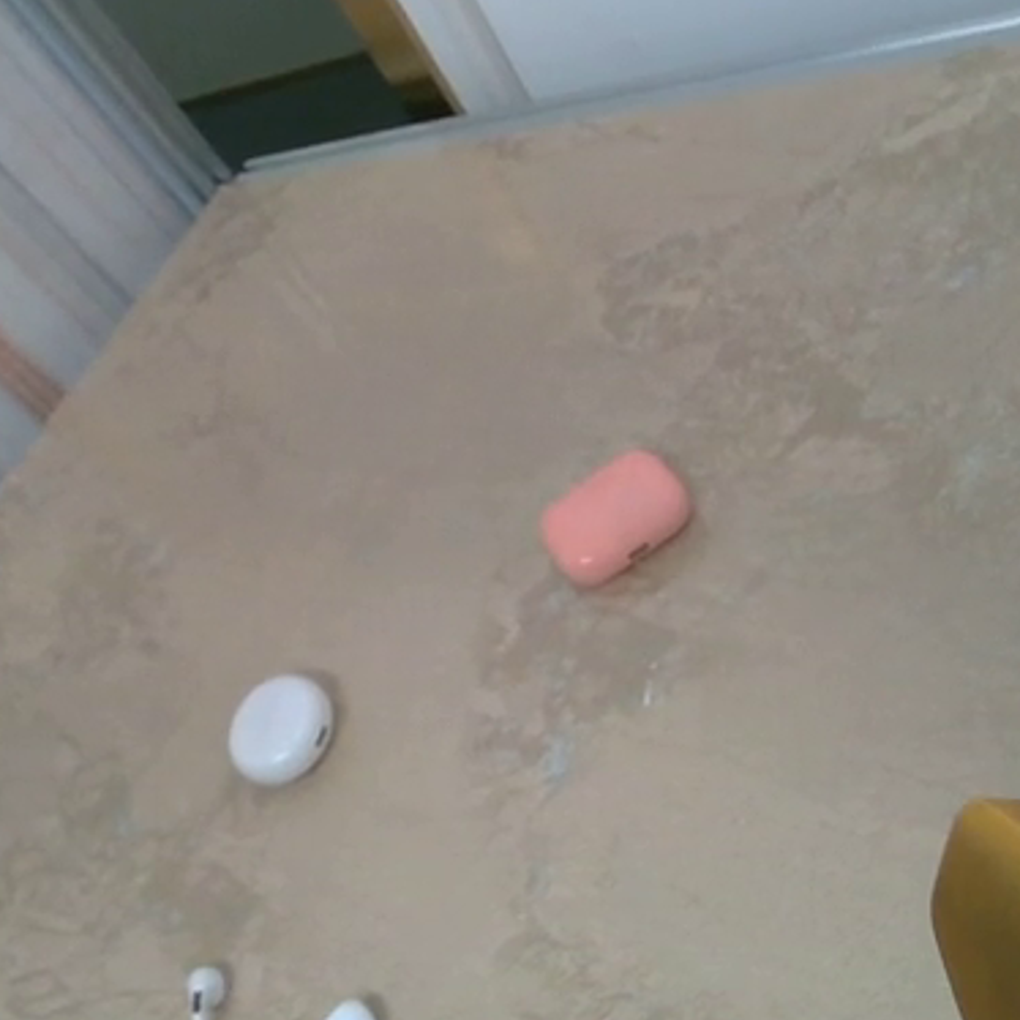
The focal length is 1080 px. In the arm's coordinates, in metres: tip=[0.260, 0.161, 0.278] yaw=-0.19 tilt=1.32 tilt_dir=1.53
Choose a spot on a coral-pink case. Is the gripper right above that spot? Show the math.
Coral-pink case: pixel (617, 516)
Spot straight below the gripper: below the image
Error right in the image: about -0.042 m
Error up in the image: about 0.255 m
Image right, in the arm's axes = (cos(yaw), sin(yaw)) = (cos(-0.19), sin(-0.19)) = (0.982, -0.189)
Image up, in the arm's axes = (-sin(yaw), cos(yaw)) = (0.189, 0.982)
Move = error right * image right + error up * image up = -0.042 * (0.982, -0.189) + 0.255 * (0.189, 0.982) = (0.007, 0.258) m
New position = tip + move = (0.260, 0.161) + (0.007, 0.258) = (0.267, 0.419) m
Distance to move = sqrt(0.007^2 + 0.258^2) = 0.258 m
Lined up (within 0.02 m)? 0.258 >= 0.02, so no
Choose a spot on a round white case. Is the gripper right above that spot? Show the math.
Round white case: pixel (282, 729)
Spot straight below the gripper: below the image
Error right in the image: about -0.204 m
Error up in the image: about 0.210 m
Image right, in the arm's axes = (cos(yaw), sin(yaw)) = (cos(-0.19), sin(-0.19)) = (0.982, -0.189)
Image up, in the arm's axes = (-sin(yaw), cos(yaw)) = (0.189, 0.982)
Move = error right * image right + error up * image up = -0.204 * (0.982, -0.189) + 0.210 * (0.189, 0.982) = (-0.161, 0.245) m
New position = tip + move = (0.260, 0.161) + (-0.161, 0.245) = (0.099, 0.406) m
Distance to move = sqrt((-0.161)^2 + 0.245^2) = 0.293 m
Lined up (within 0.02 m)? 0.293 >= 0.02, so no
